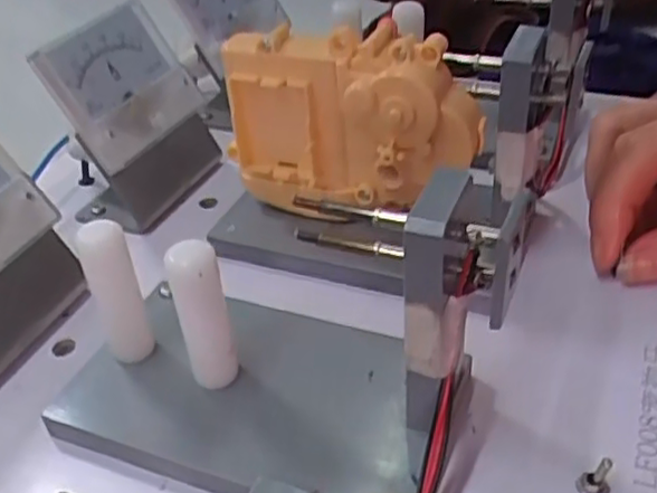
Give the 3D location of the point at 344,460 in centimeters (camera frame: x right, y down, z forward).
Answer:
(0.5, 6.1, 21.4)

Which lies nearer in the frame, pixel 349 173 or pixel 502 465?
pixel 502 465

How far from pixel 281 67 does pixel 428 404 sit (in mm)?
137

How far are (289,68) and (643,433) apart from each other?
6.70 inches

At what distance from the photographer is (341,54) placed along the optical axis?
0.27 m

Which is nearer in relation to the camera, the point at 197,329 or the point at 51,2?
the point at 197,329

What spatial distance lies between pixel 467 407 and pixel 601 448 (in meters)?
0.04

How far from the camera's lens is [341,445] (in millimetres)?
218

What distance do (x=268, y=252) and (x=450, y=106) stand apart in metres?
0.09

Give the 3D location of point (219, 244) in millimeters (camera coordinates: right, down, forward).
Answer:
(-45, -1, 309)

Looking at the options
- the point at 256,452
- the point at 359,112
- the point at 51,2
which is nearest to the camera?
the point at 256,452

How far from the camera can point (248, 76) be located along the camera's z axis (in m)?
0.28

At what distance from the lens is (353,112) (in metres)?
0.27

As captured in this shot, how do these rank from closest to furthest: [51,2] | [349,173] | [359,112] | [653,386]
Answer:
[653,386] → [359,112] → [349,173] → [51,2]

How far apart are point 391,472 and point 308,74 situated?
0.470ft

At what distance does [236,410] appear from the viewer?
230mm

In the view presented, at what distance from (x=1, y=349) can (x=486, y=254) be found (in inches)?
6.87

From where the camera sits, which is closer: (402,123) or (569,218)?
(402,123)

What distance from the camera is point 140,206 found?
32.6cm

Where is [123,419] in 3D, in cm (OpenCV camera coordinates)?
(-6.4, 5.4, 23.6)

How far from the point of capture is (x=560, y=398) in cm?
23.9

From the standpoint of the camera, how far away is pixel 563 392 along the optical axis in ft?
0.79

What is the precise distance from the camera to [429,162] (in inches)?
10.74
